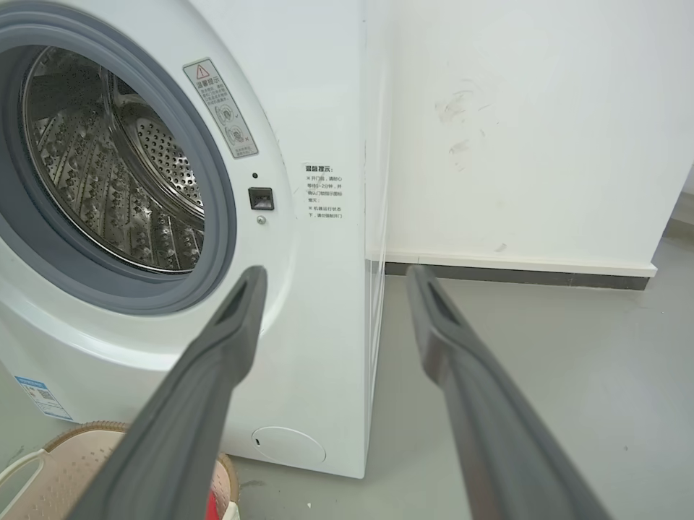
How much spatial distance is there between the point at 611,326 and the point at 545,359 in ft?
0.716

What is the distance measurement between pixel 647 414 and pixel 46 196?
42.25 inches

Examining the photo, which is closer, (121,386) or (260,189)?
(260,189)

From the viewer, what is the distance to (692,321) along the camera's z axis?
2.816 feet

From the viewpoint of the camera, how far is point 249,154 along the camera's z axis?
31.0cm

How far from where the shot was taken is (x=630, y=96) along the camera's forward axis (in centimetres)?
73.1

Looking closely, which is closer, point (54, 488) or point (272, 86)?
point (272, 86)

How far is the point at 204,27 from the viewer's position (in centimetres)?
25.4

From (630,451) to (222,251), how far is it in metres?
0.737

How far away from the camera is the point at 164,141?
2.421ft

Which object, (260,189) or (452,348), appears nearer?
(452,348)

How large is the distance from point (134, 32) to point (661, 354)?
1.066m

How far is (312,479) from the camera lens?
22.63 inches

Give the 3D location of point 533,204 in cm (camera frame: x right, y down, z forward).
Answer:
(45.3, -13.9, 88.1)

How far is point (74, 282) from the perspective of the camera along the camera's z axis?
443 mm

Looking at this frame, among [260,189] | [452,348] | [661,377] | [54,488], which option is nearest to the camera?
[452,348]

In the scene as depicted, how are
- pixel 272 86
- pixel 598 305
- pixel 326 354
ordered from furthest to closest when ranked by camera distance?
pixel 598 305 > pixel 326 354 > pixel 272 86

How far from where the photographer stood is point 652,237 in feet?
2.859

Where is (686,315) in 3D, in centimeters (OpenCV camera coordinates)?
(83.2, 13.6, 87.5)

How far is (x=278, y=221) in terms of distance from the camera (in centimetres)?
34.1

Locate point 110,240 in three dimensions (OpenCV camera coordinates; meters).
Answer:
(-0.452, -0.039, 0.652)

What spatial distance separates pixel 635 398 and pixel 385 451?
49.9 cm

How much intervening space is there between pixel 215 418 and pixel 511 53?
2.887 ft
